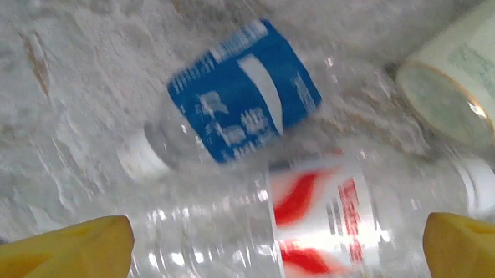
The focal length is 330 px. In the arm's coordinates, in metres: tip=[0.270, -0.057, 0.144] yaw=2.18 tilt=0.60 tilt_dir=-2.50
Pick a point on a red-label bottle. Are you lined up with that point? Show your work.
Red-label bottle: pixel (318, 230)
Going straight down, the gripper lands at: (279, 203)
Gap right in the image ≈ 0.019 m
Gap up in the image ≈ -0.013 m
Image right, in the arm's axes = (cos(yaw), sin(yaw)) = (cos(2.18), sin(2.18)) = (-0.572, 0.820)
Image up, in the arm's axes = (-sin(yaw), cos(yaw)) = (-0.820, -0.572)
Move = gap right * image right + gap up * image up = 0.019 * (-0.572, 0.820) + (-0.013) * (-0.820, -0.572) = (0.000, 0.023) m
Target = tip + move = (0.270, -0.057) + (0.000, 0.023) = (0.270, -0.034) m
Distance to move = sqrt(0.000^2 + 0.023^2) = 0.023 m
Lined up (within 0.02 m)? 0.023 >= 0.02, so no
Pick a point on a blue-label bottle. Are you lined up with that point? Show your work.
Blue-label bottle: pixel (243, 88)
Going straight down, the gripper lands at: (279, 203)
Gap right in the image ≈ -0.018 m
Gap up in the image ≈ 0.056 m
Image right, in the arm's axes = (cos(yaw), sin(yaw)) = (cos(2.18), sin(2.18)) = (-0.572, 0.820)
Image up, in the arm's axes = (-sin(yaw), cos(yaw)) = (-0.820, -0.572)
Move = gap right * image right + gap up * image up = -0.018 * (-0.572, 0.820) + 0.056 * (-0.820, -0.572) = (-0.036, -0.047) m
Target = tip + move = (0.270, -0.057) + (-0.036, -0.047) = (0.234, -0.104) m
Distance to move = sqrt((-0.036)^2 + (-0.047)^2) = 0.059 m
Lined up (within 0.02 m)? 0.059 >= 0.02, so no
